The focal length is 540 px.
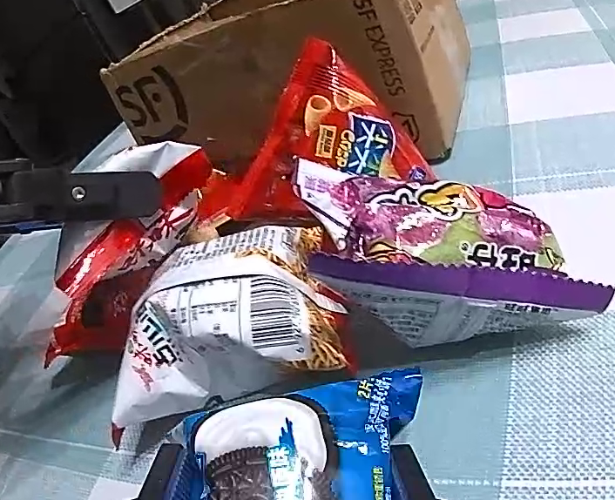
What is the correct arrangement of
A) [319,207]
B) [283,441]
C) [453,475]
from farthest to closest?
[319,207] > [453,475] > [283,441]

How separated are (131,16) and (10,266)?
2.08 metres

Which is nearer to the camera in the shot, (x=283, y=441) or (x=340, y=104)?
(x=283, y=441)

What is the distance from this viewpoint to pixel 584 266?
195 millimetres

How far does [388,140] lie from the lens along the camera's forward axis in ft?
0.79

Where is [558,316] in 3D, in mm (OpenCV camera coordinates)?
(84, 20, 165)

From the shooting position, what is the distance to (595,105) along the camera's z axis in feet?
0.95

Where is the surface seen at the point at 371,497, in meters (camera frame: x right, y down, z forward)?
(0.014, 0.052, 0.103)

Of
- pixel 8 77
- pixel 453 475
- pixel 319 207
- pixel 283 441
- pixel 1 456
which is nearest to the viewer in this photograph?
pixel 283 441

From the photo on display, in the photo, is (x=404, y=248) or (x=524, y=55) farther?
(x=524, y=55)

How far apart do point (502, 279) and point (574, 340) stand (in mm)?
44

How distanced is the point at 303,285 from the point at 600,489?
0.415 feet

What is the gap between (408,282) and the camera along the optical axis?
0.509ft

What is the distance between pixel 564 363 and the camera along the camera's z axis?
0.16 meters

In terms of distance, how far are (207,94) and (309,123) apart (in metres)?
0.11

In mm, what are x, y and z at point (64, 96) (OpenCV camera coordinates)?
(-1188, -803, 2405)

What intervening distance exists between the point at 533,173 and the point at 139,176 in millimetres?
191

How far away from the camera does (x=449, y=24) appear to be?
0.34 m

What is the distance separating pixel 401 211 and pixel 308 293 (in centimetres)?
5.2

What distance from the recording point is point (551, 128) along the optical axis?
0.28 m

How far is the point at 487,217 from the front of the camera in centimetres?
16.6

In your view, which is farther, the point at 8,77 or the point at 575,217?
the point at 8,77

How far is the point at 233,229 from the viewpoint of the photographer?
0.821ft
